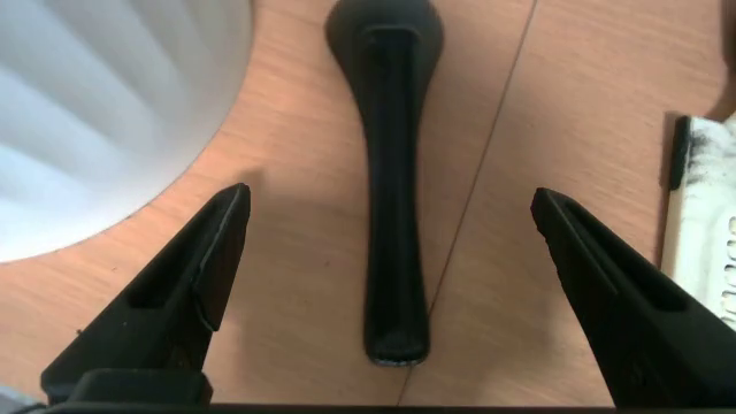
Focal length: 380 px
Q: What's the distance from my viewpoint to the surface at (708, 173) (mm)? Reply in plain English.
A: The depth at the surface at (708, 173) is 139 millimeters.
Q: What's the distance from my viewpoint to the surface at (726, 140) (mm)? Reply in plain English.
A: The depth at the surface at (726, 140) is 142 millimeters.
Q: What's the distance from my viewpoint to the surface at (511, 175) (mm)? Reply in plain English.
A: The depth at the surface at (511, 175) is 153 millimeters.
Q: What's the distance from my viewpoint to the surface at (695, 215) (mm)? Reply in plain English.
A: The depth at the surface at (695, 215) is 135 millimeters.
